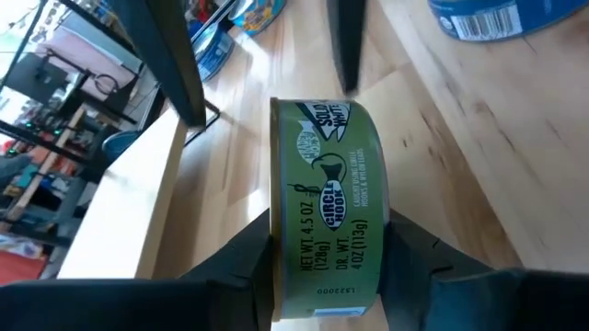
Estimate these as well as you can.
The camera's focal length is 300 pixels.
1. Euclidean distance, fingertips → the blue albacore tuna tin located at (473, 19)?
121 mm
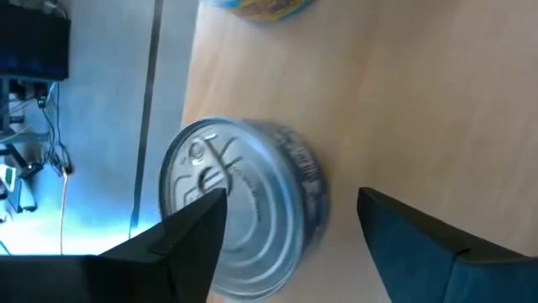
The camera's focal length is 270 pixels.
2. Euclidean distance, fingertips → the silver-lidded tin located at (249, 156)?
27 mm
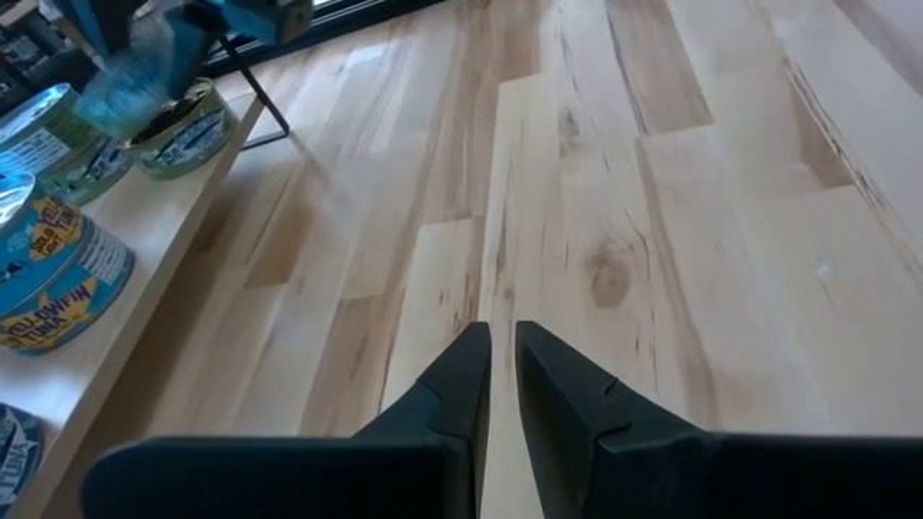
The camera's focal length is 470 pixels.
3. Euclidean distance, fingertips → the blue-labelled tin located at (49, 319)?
274 mm
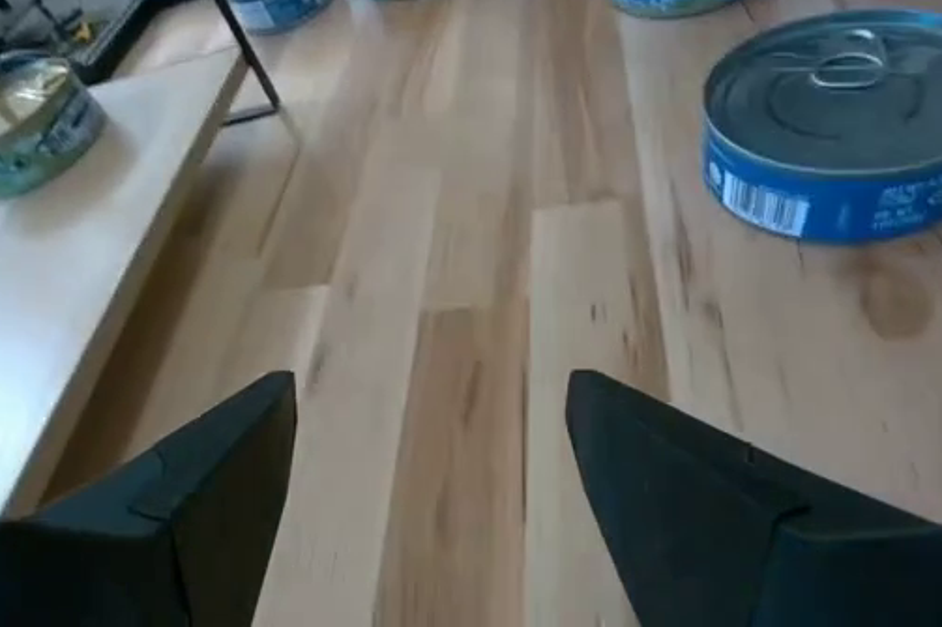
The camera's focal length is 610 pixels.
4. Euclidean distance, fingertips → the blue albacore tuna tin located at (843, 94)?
188 mm
